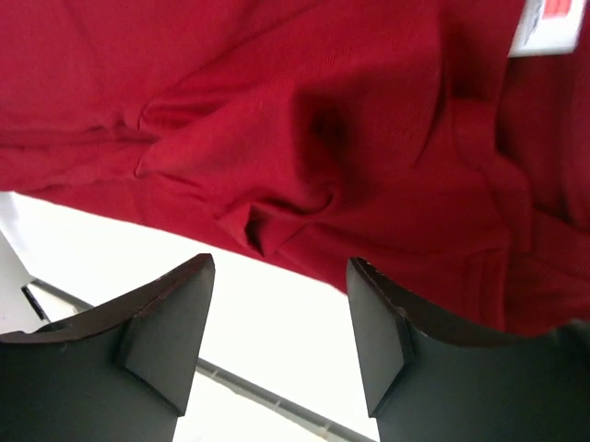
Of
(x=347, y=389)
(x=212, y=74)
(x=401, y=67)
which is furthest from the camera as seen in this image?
(x=347, y=389)

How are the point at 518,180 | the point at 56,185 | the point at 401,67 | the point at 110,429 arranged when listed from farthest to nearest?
the point at 56,185
the point at 518,180
the point at 401,67
the point at 110,429

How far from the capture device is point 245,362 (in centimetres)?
36.3

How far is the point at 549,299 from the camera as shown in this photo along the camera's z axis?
146 mm

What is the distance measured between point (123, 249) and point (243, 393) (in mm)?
207

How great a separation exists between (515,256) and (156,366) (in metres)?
0.136

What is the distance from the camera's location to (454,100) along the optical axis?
0.382ft

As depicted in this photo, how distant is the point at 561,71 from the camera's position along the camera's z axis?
0.108 m

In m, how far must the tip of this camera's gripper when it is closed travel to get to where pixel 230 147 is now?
0.054

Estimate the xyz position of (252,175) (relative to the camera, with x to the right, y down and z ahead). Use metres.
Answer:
(-0.020, -0.024, 0.169)

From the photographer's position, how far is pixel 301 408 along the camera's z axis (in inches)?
13.68

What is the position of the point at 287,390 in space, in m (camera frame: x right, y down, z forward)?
(-0.008, 0.158, 0.345)

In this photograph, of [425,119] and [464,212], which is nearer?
[425,119]

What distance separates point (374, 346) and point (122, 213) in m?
0.291

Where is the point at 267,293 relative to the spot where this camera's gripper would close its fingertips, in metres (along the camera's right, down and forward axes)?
(-0.014, 0.033, 0.122)

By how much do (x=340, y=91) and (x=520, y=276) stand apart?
0.108m

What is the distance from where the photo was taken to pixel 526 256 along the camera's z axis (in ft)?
0.466

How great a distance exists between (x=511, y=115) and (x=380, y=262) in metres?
0.081

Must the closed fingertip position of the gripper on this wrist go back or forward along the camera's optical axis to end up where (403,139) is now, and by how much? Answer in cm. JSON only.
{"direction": "back", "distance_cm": 2.5}

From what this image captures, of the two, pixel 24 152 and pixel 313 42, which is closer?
pixel 313 42

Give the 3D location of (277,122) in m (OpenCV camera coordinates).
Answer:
(-0.006, -0.033, 0.116)

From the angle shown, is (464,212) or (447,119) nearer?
(447,119)

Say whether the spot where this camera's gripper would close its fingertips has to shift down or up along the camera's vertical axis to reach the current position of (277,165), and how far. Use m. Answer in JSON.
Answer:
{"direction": "up", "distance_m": 0.041}

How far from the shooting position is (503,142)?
0.127m

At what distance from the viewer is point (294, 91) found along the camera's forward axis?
0.101 metres

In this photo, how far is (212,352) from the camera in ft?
1.306

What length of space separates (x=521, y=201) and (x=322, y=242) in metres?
0.091
